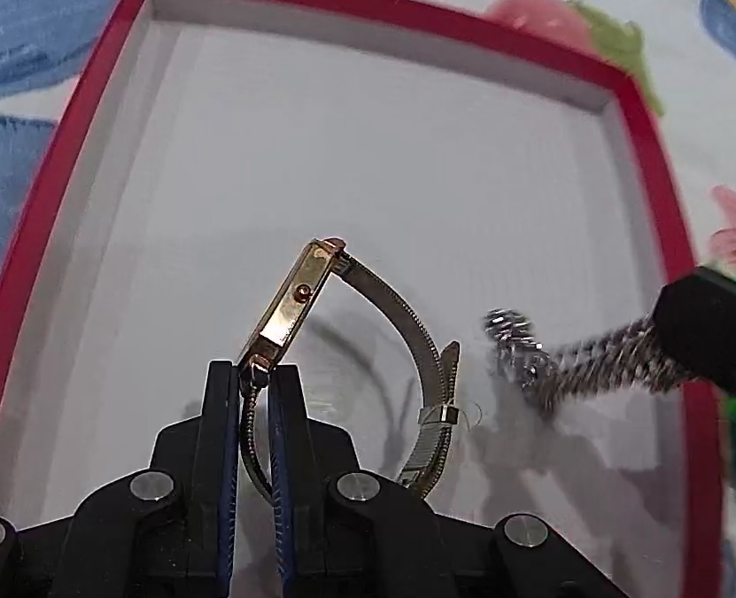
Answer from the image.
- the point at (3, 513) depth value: 11 cm.
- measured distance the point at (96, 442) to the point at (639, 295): 19 cm.
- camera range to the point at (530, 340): 17 cm.
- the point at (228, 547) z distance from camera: 7 cm.
